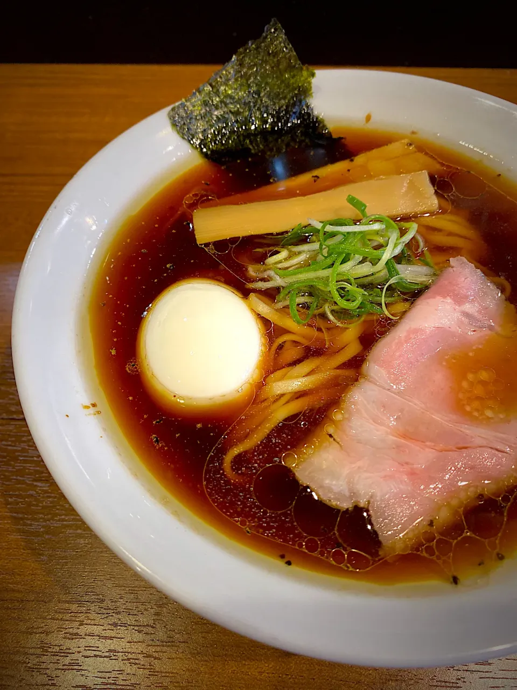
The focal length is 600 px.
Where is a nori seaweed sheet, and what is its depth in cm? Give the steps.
Location: (252, 103)
Edges: (183, 138), (313, 71)
Span in the image = √((313 - 183)² + (138 - 71)²) = 146 px
Physical span ≈ 5.6 cm
Distance from the camera = focal length × physical span / span in the image = 600 × 5.6 / 146 = 23.0 cm
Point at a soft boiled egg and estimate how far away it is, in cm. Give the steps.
Location: (201, 349)
Edges: (192, 278), (209, 413)
Span in the image = √((209 - 192)² + (413 - 278)²) = 136 px
Physical span ≈ 4.4 cm
Distance from the camera = focal length × physical span / span in the image = 600 × 4.4 / 136 = 19.4 cm
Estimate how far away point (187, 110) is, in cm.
22.2
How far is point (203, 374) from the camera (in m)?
0.191
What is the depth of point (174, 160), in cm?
22.9
